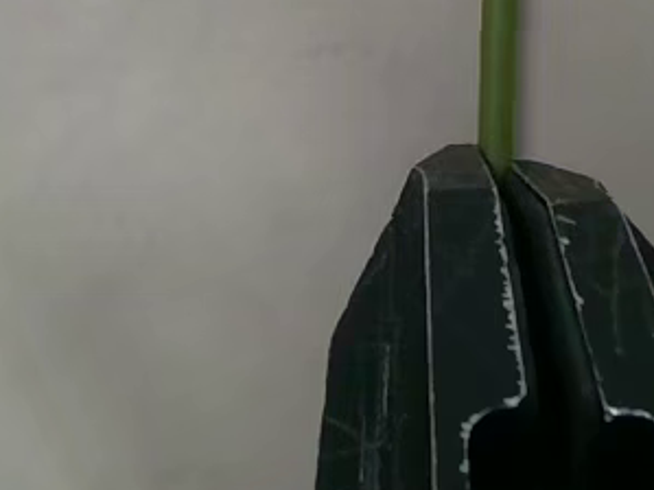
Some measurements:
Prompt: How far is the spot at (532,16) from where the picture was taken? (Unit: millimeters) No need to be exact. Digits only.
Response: 103

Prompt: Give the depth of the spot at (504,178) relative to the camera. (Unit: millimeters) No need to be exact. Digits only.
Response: 85

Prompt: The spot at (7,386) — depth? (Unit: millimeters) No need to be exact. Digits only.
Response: 109

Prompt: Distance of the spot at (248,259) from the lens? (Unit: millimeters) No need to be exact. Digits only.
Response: 108

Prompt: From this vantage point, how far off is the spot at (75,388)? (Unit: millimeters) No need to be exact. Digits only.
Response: 109

